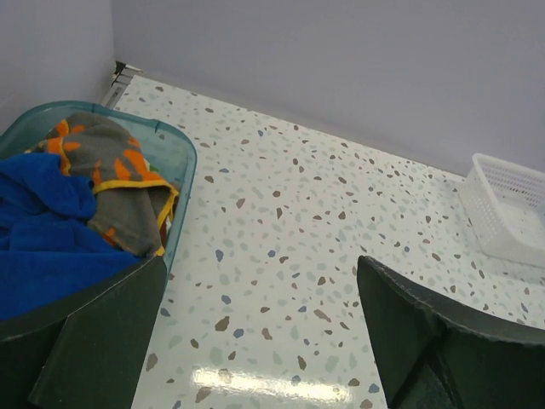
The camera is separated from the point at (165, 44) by 71cm.
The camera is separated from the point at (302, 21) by 66cm.
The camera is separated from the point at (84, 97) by 64cm.
